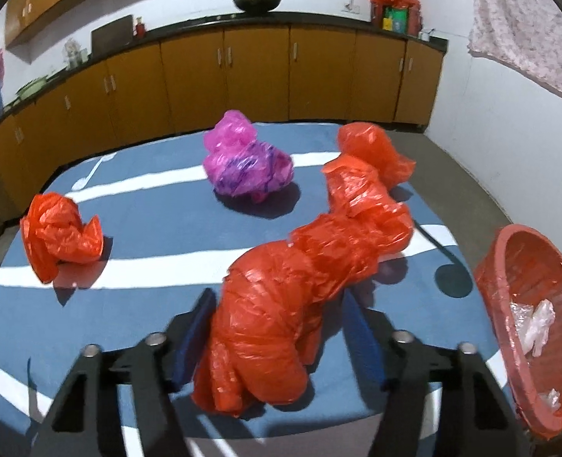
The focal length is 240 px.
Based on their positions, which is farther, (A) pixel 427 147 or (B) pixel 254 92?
(A) pixel 427 147

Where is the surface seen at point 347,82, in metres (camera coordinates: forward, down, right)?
(1.274, -0.935, 0.426)

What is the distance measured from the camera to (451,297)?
137mm

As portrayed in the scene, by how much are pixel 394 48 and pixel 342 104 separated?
1.856ft

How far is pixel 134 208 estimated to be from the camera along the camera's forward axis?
0.21m

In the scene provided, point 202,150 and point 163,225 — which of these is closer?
point 163,225

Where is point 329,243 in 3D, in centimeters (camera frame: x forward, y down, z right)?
(10.8, 0.7, 2.2)

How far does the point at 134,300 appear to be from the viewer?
0.465 feet

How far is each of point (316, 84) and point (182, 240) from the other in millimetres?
1447

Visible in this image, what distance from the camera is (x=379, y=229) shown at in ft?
0.47

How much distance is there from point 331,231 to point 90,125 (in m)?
1.82

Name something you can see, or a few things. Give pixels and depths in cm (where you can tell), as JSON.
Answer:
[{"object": "blue striped table", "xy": [157, 225], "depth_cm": 19.4}, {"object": "crumpled red bag", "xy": [60, 233]}, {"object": "purple bag", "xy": [247, 164], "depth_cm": 18.0}, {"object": "red basket", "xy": [528, 284]}, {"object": "long twisted red plastic bag", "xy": [303, 287], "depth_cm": 9.5}]

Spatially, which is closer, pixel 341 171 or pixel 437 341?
pixel 437 341

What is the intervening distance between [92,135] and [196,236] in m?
1.74

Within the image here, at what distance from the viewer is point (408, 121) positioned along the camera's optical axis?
1505 millimetres

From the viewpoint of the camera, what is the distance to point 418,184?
1.09 meters

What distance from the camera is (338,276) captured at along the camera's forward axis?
10.8 centimetres

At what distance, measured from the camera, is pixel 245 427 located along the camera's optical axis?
0.09 m
